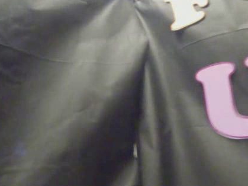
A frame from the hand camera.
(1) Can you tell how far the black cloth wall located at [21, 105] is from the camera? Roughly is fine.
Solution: roughly 49 centimetres
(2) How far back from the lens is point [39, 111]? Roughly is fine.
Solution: roughly 51 centimetres
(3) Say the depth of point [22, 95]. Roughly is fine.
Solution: roughly 50 centimetres
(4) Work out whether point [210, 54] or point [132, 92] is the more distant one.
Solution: point [132, 92]
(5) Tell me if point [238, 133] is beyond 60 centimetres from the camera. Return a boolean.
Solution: false
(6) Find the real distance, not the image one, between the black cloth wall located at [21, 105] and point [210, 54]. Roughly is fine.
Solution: roughly 63 centimetres
